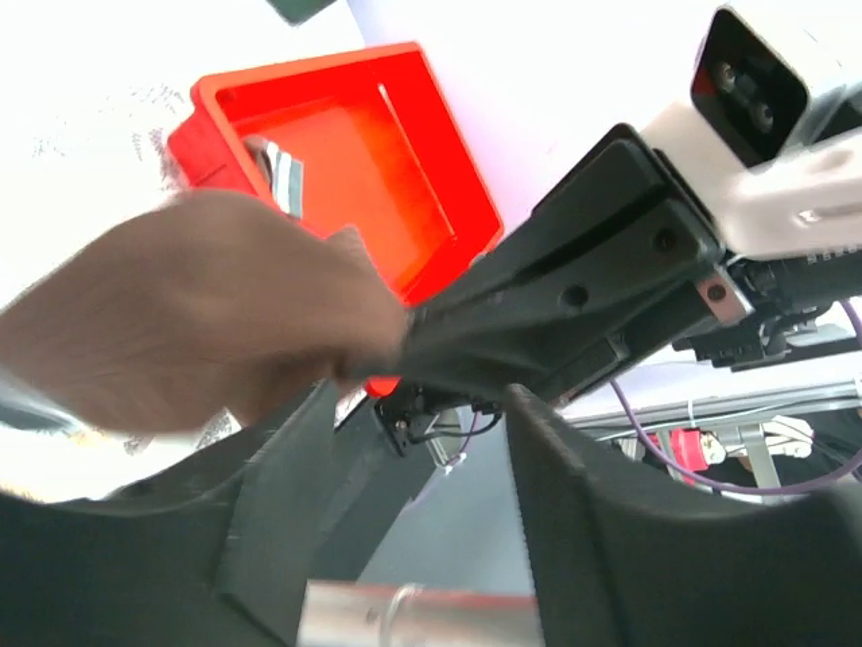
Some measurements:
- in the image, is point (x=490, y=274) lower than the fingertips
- No.
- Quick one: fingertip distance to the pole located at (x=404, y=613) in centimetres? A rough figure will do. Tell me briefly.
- 6 centimetres.
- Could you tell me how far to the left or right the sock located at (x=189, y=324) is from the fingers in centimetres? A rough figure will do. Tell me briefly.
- Just about 7 centimetres to the left.
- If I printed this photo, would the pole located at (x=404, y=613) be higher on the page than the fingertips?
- No.
